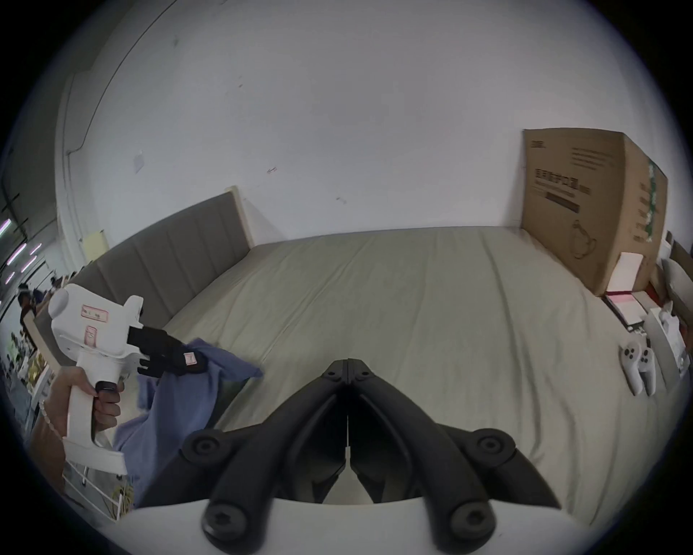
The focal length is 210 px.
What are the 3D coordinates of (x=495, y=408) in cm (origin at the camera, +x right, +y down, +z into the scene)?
(22.7, 20.0, 21.6)

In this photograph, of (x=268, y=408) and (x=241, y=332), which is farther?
(x=241, y=332)

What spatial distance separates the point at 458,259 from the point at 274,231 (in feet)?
3.08

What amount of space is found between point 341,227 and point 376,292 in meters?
0.57

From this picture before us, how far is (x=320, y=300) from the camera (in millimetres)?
550

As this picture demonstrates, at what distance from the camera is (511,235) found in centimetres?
70.3

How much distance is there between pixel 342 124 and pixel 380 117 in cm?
17.0

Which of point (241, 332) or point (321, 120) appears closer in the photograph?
point (241, 332)

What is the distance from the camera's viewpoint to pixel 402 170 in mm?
811

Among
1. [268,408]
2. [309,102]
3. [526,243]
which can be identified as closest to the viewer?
[268,408]

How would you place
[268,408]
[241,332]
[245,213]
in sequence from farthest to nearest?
[245,213] > [241,332] > [268,408]

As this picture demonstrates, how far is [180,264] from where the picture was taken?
66.4 centimetres

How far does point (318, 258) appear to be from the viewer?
30.96 inches

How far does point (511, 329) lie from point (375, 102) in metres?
0.95

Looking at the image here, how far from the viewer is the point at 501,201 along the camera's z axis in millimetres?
763

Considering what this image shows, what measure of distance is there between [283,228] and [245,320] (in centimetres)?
68.6

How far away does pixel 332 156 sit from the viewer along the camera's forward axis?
836mm

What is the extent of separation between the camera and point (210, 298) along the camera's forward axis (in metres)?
0.67

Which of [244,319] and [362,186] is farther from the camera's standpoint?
[362,186]

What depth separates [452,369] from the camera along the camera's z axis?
0.991 ft

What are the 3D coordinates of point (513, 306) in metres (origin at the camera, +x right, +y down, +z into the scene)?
(0.395, 0.069, 0.379)

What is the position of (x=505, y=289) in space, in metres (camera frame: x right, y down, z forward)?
(0.418, 0.032, 0.433)

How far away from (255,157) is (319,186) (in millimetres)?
398
